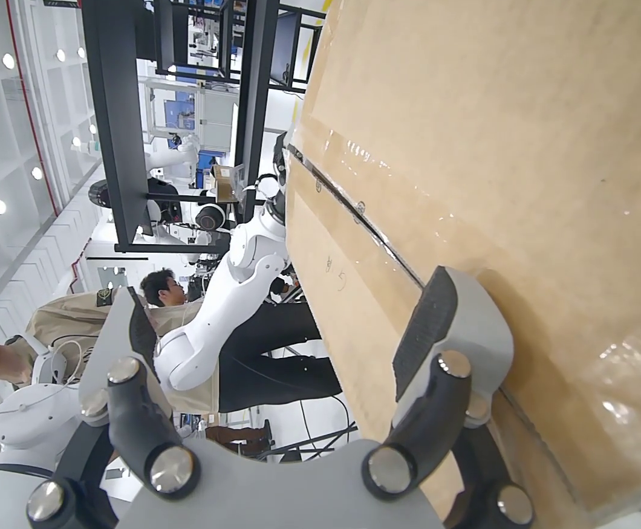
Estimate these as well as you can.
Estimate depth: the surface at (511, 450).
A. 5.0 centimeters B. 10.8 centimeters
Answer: B
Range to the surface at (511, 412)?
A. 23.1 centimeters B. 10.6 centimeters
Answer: B
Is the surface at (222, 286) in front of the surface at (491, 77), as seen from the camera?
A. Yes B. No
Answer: B
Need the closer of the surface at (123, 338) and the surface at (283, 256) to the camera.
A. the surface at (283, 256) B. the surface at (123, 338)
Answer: B
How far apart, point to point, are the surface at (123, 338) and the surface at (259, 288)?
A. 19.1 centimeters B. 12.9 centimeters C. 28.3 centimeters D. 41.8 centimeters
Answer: D
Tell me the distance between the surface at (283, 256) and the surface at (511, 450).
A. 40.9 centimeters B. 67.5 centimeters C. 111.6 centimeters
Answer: A
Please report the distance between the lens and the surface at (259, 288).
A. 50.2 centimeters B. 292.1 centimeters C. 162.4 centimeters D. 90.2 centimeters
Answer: A
